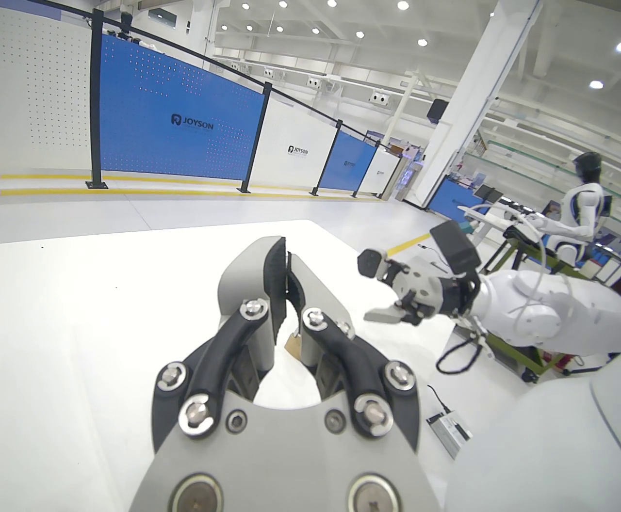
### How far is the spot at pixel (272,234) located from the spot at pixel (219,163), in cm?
My estimate is 200.3 centimetres.

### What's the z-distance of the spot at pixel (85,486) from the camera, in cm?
Around 17.5 centimetres.

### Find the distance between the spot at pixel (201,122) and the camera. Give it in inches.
I'd estimate 78.8 inches.

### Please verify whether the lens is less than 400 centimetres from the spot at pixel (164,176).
yes

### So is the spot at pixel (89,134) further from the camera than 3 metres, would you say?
no

